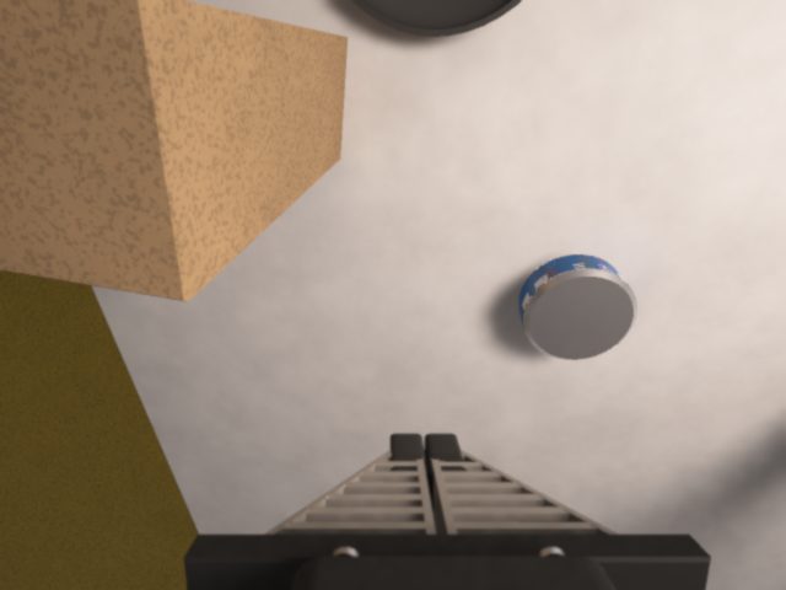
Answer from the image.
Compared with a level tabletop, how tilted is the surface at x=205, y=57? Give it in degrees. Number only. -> 90
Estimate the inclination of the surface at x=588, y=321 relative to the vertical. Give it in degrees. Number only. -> 90
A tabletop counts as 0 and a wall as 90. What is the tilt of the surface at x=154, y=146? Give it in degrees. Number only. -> 1
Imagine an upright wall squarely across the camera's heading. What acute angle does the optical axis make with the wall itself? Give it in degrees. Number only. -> 30
